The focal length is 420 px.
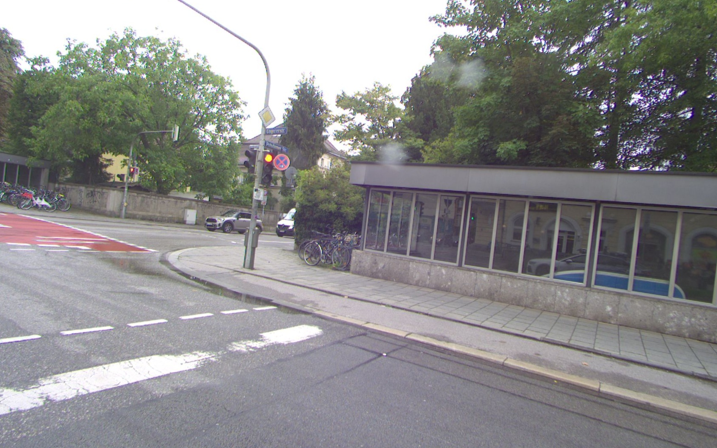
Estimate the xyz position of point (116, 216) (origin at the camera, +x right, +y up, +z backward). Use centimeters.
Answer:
(-1570, 43, -2747)

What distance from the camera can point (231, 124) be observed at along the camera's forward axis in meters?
35.2

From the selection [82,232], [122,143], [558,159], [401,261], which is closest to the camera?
[401,261]

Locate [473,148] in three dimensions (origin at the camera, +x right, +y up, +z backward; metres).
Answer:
(3.49, 2.19, -12.75)

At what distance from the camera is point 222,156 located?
3153 centimetres

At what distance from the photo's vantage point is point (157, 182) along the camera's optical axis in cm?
3187

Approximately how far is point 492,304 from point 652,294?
122 inches

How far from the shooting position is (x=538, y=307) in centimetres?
937

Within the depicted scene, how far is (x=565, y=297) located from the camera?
29.9 feet

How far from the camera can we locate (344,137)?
2369cm

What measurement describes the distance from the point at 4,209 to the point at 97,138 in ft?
20.8

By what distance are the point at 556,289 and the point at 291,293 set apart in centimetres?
576

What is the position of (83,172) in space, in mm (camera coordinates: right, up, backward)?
(-20310, 3681, -31276)

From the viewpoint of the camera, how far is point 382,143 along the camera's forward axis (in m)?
21.9

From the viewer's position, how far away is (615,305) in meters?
8.60

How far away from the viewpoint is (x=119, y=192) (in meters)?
27.5

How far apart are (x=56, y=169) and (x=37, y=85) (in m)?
7.63

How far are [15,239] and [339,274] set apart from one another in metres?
8.75

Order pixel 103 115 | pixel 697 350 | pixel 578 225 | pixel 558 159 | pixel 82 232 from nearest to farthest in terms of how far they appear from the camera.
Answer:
pixel 697 350 → pixel 578 225 → pixel 558 159 → pixel 82 232 → pixel 103 115

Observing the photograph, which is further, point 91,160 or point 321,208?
point 91,160

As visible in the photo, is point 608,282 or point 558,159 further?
point 558,159

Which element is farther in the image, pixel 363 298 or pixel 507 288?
pixel 507 288

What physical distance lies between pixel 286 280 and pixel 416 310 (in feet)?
10.8
